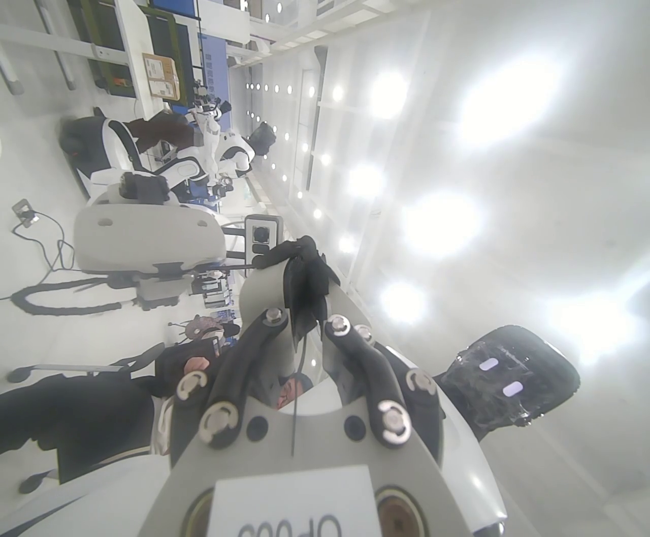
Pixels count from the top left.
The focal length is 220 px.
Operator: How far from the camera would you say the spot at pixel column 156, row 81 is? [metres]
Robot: 1.52 metres
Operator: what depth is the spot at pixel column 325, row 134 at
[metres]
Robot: 5.60 metres
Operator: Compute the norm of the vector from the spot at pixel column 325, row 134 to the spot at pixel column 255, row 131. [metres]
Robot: 4.12 metres
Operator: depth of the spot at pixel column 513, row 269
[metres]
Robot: 2.87 metres
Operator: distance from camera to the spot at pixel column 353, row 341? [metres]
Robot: 0.08 metres
